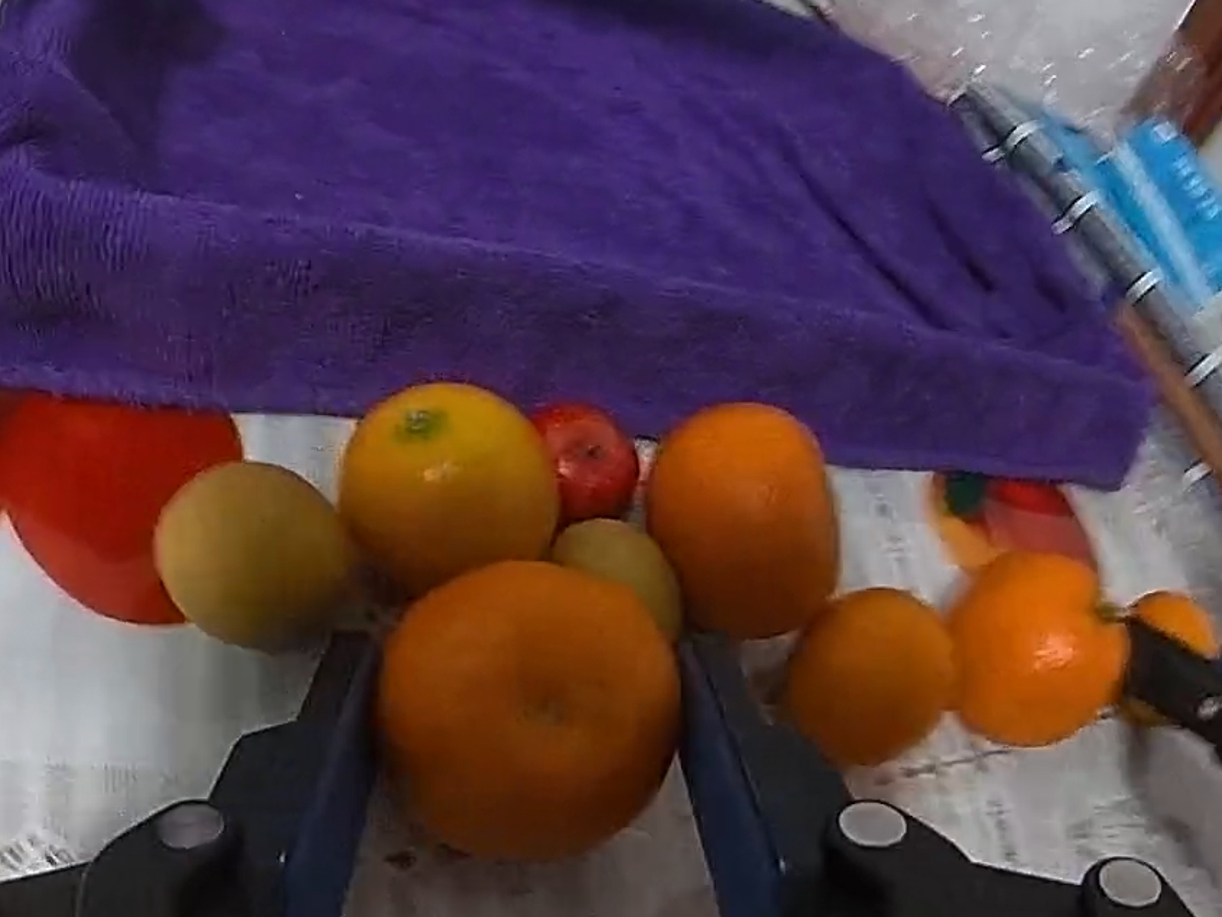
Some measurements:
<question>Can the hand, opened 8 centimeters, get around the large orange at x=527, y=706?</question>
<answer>Yes</answer>
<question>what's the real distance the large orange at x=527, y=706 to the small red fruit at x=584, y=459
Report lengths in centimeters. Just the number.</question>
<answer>6.0</answer>
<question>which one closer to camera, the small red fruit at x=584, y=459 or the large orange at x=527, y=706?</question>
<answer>large orange</answer>
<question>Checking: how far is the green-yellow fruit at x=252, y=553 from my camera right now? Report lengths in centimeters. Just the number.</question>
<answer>11.4</answer>
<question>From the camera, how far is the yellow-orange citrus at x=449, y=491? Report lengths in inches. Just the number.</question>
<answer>4.8</answer>
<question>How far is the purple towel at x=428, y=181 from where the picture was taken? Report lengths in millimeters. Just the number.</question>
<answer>207</answer>
